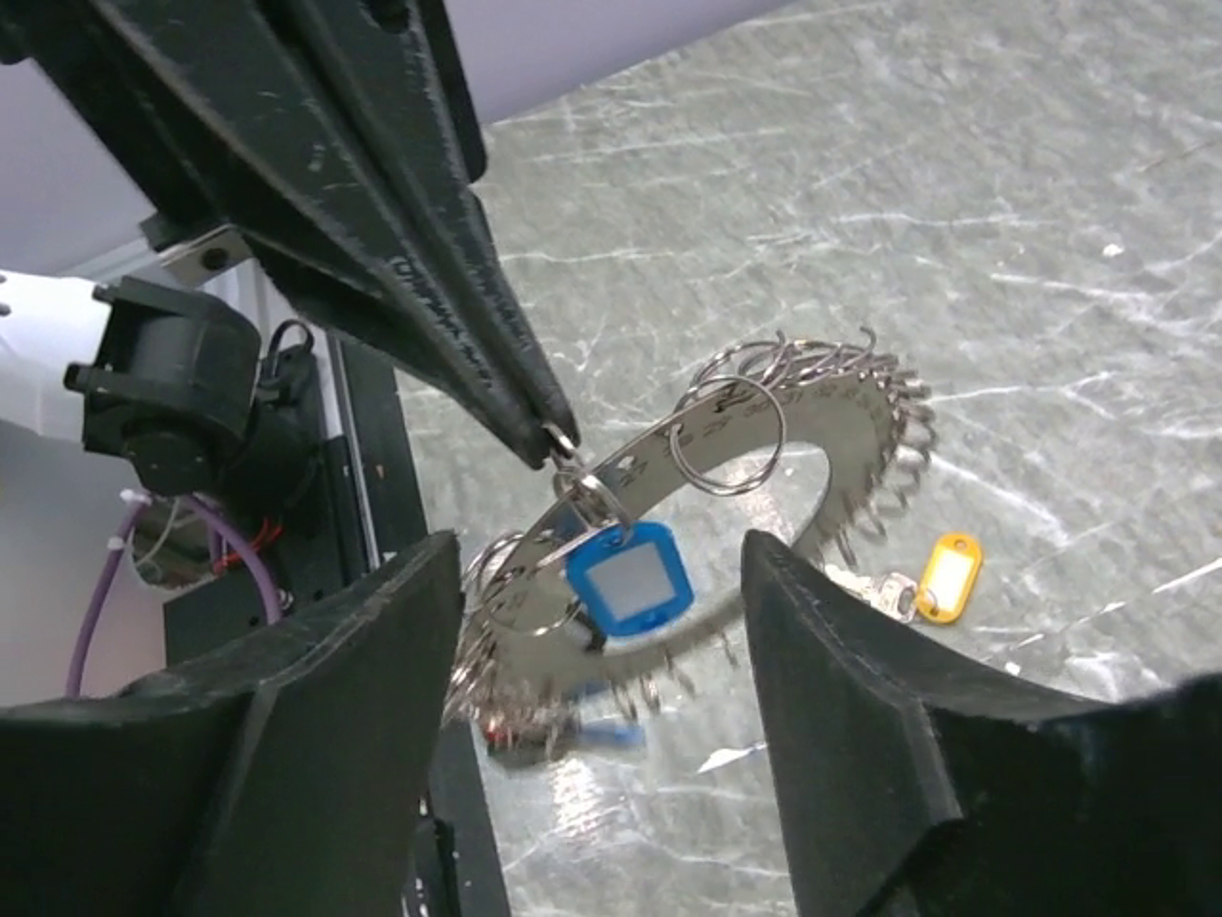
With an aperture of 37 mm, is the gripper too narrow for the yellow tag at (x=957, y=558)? no
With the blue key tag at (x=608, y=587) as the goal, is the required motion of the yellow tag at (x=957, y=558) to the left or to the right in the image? left
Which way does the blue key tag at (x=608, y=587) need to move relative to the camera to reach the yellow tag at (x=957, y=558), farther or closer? farther
